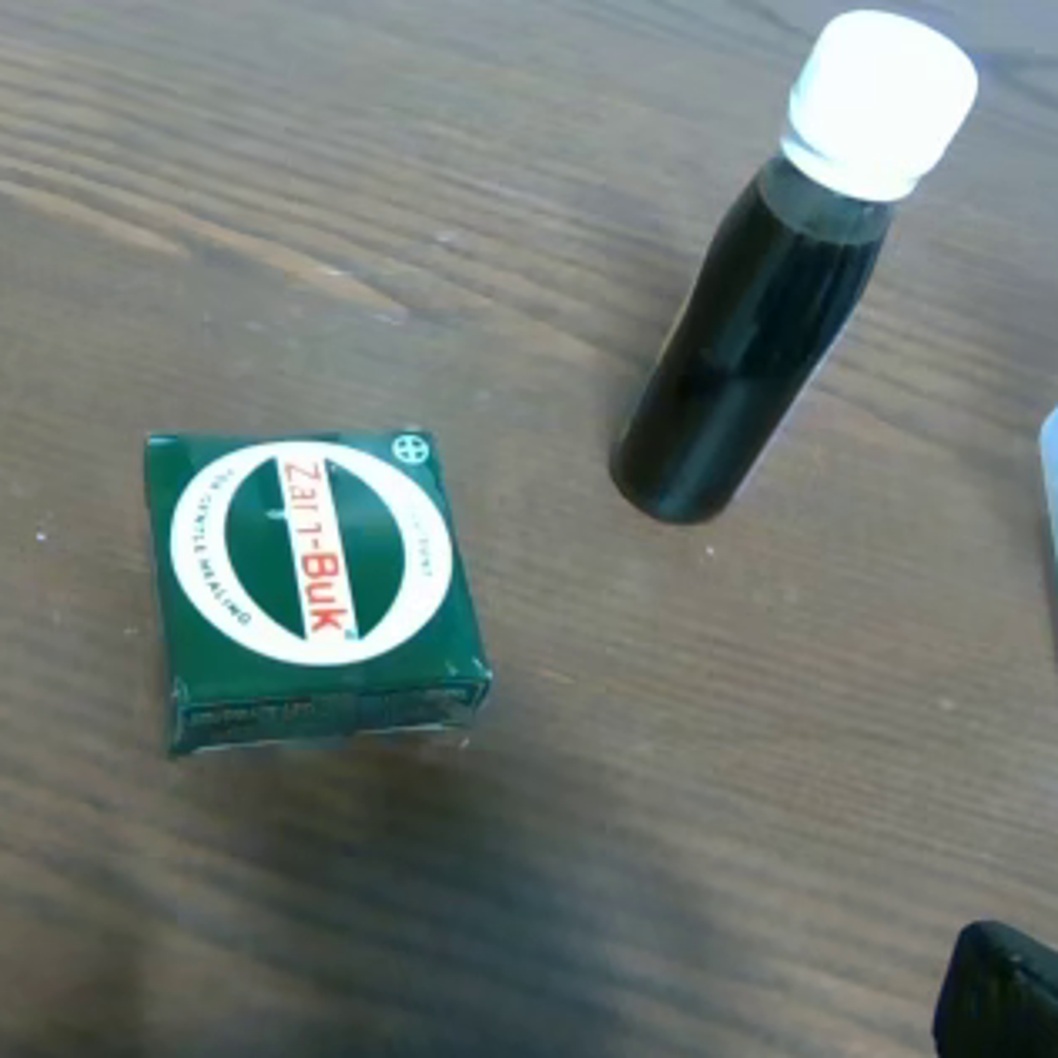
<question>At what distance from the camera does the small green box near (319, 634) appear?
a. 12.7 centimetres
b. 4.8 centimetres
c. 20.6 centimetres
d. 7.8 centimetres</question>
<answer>c</answer>
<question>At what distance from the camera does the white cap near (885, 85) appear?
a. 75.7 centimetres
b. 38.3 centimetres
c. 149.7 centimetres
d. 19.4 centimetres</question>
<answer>d</answer>
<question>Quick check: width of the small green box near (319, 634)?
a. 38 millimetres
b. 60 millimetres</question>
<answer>b</answer>
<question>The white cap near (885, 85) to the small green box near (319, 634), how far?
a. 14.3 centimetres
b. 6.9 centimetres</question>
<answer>a</answer>
